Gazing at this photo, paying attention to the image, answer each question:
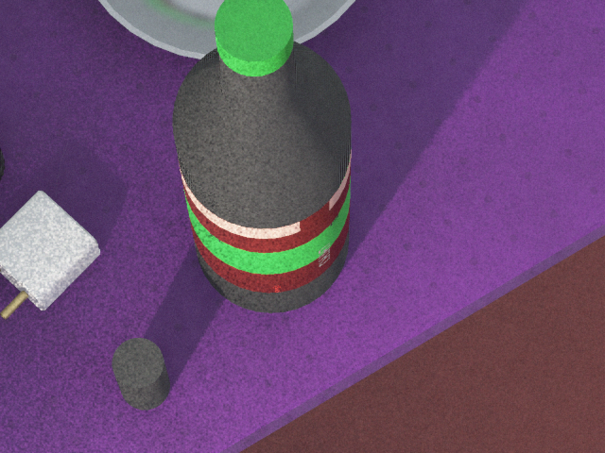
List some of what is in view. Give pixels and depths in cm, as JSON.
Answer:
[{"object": "bottle", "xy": [265, 160], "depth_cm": 106.6}]

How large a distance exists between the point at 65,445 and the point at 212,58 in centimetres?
25.6

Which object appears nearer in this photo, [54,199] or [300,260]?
[300,260]

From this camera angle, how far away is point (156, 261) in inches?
50.18

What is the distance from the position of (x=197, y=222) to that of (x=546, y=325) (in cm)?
89.4

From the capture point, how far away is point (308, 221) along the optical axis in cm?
113.0

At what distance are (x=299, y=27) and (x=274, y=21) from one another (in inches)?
11.77

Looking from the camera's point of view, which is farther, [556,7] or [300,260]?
[556,7]

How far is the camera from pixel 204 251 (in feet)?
3.98

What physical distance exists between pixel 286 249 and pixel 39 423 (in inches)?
6.88

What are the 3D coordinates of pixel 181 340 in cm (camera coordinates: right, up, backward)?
(-5.9, -5.6, -126.3)

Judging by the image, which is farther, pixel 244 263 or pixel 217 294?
pixel 217 294

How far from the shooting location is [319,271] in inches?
48.13

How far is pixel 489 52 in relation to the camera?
4.274ft

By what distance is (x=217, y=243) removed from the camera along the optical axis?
1.17 m

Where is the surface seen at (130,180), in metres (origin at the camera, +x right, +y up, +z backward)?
(-0.085, 0.023, -1.286)

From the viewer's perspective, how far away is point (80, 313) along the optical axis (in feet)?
4.16

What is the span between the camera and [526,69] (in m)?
1.30
